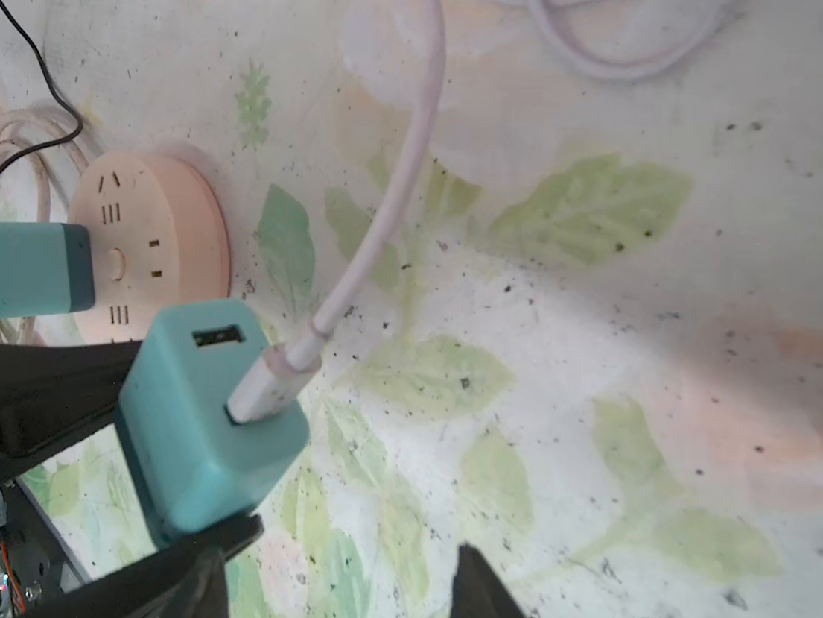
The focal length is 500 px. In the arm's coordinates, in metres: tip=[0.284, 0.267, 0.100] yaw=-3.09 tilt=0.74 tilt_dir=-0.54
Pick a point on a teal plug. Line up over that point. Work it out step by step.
Teal plug: at (205, 463)
Where the gripper would land: (502, 432)
Gap right in the picture ≈ -0.024 m
Gap up in the picture ≈ 0.017 m, ignoring height (the point only appears below the landing spot because of the viewpoint)
Picture right, in the arm's axes = (cos(yaw), sin(yaw)) = (cos(-3.09), sin(-3.09)) = (-0.999, -0.052)
Picture up, in the arm's axes = (-sin(yaw), cos(yaw)) = (0.052, -0.999)
Move = gap right × picture right + gap up × picture up = -0.024 × (-0.999, -0.052) + 0.017 × (0.052, -0.999) = (0.025, -0.016) m
Target = tip + move = (0.284, 0.267) + (0.025, -0.016) = (0.309, 0.251) m
Length of the move = √(0.025² + (-0.016)²) = 0.030 m
Lined up already (within 0.02 m)? 0.030 ≥ 0.02, so no
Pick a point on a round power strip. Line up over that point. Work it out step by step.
Round power strip: at (146, 205)
Where the gripper would land: (502, 432)
Gap right in the picture ≈ -0.151 m
Gap up in the picture ≈ 0.072 m
Picture right, in the arm's axes = (cos(yaw), sin(yaw)) = (cos(-3.09), sin(-3.09)) = (-0.999, -0.052)
Picture up, in the arm's axes = (-sin(yaw), cos(yaw)) = (0.052, -0.999)
Move = gap right × picture right + gap up × picture up = -0.151 × (-0.999, -0.052) + 0.072 × (0.052, -0.999) = (0.155, -0.064) m
Target = tip + move = (0.284, 0.267) + (0.155, -0.064) = (0.439, 0.203) m
Length of the move = √(0.155² + (-0.064)²) = 0.168 m
Lined up already (within 0.02 m)? 0.168 ≥ 0.02, so no
